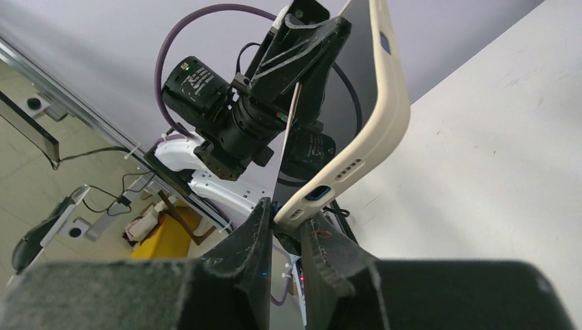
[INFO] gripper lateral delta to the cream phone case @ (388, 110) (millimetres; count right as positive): 29
